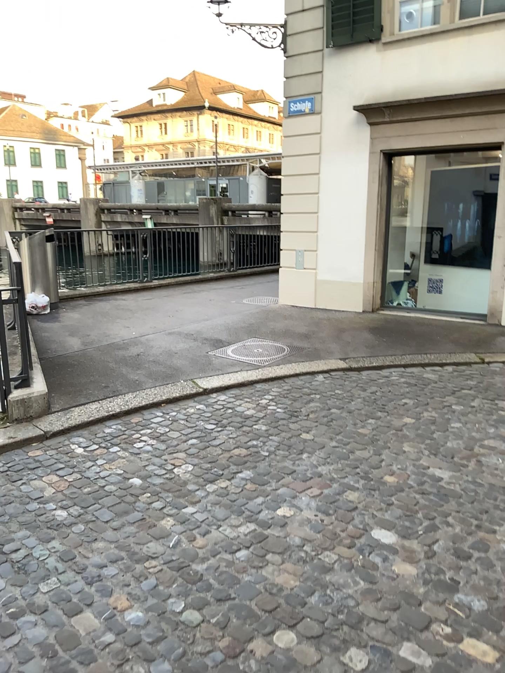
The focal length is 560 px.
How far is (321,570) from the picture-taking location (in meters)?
2.44

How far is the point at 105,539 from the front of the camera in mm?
2768

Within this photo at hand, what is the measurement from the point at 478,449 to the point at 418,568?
1374mm

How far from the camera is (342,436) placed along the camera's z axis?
3881mm

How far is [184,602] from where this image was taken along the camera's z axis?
2.29 m

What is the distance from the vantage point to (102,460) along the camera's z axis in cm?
369

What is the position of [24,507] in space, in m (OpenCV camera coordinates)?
(-1.27, 0.96, 3.11)

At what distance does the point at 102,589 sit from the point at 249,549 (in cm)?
67

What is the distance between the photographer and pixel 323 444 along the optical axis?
12.4ft

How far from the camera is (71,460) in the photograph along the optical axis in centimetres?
371

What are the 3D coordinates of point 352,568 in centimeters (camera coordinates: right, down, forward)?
(43, 101, 244)

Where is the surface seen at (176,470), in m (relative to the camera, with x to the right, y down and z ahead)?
(-0.48, 0.85, 3.50)

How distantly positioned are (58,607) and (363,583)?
1255mm

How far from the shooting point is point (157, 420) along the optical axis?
4363mm

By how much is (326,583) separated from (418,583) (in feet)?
1.24

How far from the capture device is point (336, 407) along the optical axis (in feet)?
14.6
